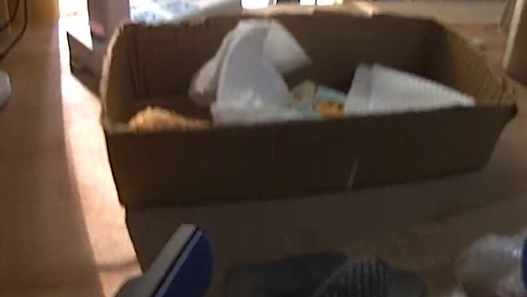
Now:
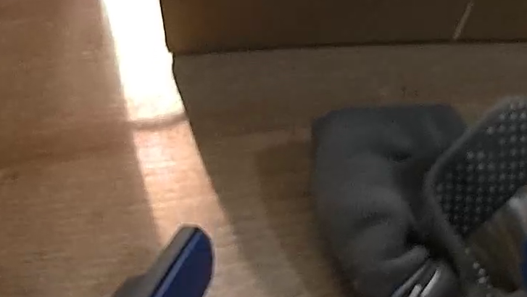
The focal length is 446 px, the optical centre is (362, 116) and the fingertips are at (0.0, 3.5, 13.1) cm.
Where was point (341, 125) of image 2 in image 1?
[243, 277]
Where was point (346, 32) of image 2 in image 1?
[257, 189]
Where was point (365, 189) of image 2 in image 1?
out of view
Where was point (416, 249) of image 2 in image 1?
out of view
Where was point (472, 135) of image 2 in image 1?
[329, 285]
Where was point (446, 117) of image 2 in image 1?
[330, 261]
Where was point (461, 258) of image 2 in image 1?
out of view
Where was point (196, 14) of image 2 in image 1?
[140, 179]
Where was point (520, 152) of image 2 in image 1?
[365, 295]
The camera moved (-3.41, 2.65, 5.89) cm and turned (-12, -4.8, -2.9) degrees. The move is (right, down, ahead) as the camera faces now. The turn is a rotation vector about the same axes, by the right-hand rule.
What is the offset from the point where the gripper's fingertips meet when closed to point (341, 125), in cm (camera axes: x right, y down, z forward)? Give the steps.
In image 1: (243, 277)
Lens distortion: too large to triangulate
Depth ≈ 14.2 cm
Right of the camera = (x - centre x) × depth / focal length = (341 - 362) × 14.2 / 446 = -0.7 cm
Down from the camera = (y - centre y) × depth / focal length = (125 - 116) × 14.2 / 446 = 0.3 cm
Offset = (right, down, depth) - fingertips = (-0.7, 0.3, 14.2) - (0.0, 3.5, 13.1) = (-0.7, -3.2, 1.1) cm
Would closing now pinch that exact spot? no
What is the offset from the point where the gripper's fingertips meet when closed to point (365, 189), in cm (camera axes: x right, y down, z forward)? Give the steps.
In image 1: out of view, so can't triangulate
Depth ≈ 13.1 cm
Right of the camera = (x - centre x) × depth / focal length = (365 - 362) × 13.1 / 446 = 0.1 cm
Down from the camera = (y - centre y) × depth / focal length = (189 - 116) × 13.1 / 446 = 2.1 cm
Offset = (right, down, depth) - fingertips = (0.1, 2.1, 13.1) - (0.0, 3.5, 13.1) = (0.1, -1.4, 0.0) cm
Would closing now pinch that exact spot? maybe
